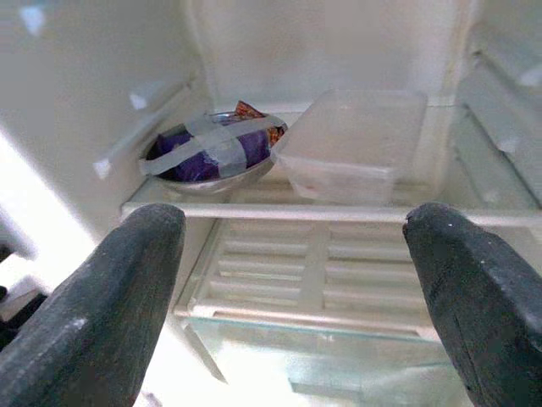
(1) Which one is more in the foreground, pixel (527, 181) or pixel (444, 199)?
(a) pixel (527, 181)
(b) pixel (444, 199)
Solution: a
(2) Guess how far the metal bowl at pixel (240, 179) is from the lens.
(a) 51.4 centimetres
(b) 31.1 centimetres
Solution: b
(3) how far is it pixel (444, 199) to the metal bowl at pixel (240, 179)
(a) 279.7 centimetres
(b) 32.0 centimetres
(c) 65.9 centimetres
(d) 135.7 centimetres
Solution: b
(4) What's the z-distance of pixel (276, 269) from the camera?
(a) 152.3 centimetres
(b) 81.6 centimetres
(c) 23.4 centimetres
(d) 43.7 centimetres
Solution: d
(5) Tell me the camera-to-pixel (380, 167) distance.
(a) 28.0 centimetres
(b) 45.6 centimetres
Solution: a
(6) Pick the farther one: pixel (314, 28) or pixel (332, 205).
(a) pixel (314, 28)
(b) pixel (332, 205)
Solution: a
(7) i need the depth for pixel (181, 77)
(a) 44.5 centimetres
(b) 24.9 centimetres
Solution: a
